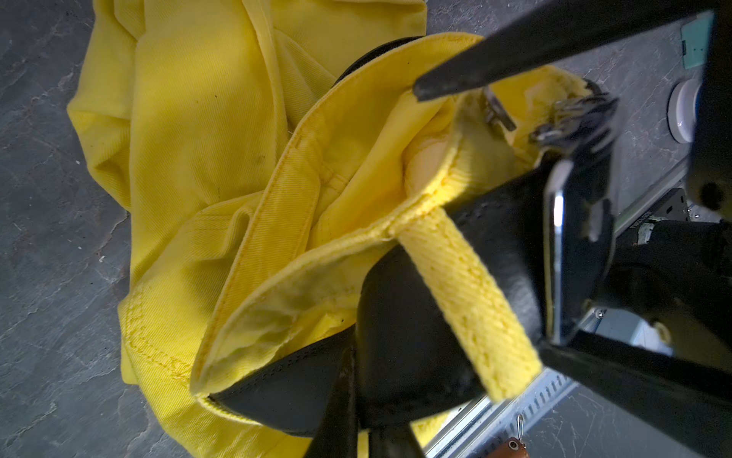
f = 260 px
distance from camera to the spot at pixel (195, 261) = 166 mm
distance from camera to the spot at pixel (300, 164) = 153 mm
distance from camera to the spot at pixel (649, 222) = 365 mm
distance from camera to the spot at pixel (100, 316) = 187 mm
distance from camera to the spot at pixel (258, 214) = 145 mm
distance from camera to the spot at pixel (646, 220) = 369 mm
